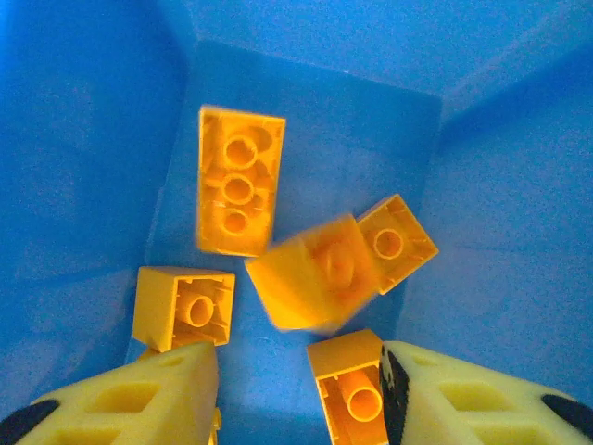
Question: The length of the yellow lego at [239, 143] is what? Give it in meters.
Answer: 0.058 m

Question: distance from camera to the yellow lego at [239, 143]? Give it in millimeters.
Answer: 151 mm

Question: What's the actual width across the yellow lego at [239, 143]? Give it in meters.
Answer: 0.032 m

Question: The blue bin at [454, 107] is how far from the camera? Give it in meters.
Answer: 0.171 m

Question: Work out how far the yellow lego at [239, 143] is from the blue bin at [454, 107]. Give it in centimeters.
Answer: 10.3 cm

